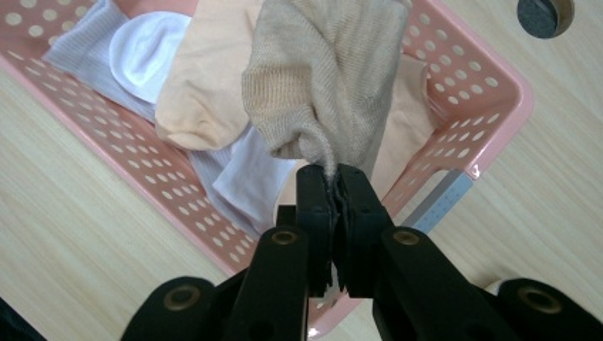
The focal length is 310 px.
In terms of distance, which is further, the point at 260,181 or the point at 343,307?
the point at 260,181

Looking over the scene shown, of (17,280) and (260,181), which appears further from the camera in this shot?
(17,280)

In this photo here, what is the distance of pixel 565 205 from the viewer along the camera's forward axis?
0.889 ft

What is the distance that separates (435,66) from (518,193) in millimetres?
140

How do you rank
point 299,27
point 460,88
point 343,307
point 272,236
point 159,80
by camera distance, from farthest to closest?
point 159,80
point 460,88
point 343,307
point 299,27
point 272,236

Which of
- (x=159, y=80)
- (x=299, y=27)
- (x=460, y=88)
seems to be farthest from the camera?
(x=159, y=80)

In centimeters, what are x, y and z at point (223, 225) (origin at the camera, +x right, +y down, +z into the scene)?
(-5.8, 4.1, 23.2)

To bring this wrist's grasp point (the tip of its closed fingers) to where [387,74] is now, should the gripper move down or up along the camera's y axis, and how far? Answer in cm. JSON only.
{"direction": "up", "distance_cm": 4.3}

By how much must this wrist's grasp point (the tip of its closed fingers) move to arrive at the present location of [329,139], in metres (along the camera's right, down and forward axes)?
(0.002, -0.018, 0.003)

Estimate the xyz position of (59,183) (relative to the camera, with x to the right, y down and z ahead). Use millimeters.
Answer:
(-215, 12, 273)

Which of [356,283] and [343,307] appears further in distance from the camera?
[343,307]

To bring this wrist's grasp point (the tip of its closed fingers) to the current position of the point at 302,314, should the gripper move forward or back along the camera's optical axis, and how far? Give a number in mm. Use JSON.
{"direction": "back", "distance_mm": 62}

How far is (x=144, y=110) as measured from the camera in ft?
0.86

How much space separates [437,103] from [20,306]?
407mm

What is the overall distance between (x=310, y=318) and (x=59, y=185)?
248 mm

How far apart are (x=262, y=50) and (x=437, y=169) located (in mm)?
158

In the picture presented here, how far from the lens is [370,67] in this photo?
0.12 meters

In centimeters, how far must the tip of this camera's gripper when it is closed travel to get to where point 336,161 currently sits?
1.2

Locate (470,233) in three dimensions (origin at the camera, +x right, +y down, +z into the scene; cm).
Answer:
(14.9, 5.6, 27.1)

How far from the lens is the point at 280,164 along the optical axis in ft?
0.85

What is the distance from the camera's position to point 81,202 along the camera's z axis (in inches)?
10.74

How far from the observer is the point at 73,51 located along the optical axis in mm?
240

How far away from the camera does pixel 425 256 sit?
0.07m

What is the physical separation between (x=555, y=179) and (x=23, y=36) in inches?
17.10

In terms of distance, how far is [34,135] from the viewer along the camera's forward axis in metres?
0.27

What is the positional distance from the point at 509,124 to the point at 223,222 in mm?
204

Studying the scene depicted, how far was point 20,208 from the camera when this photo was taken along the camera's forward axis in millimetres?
273
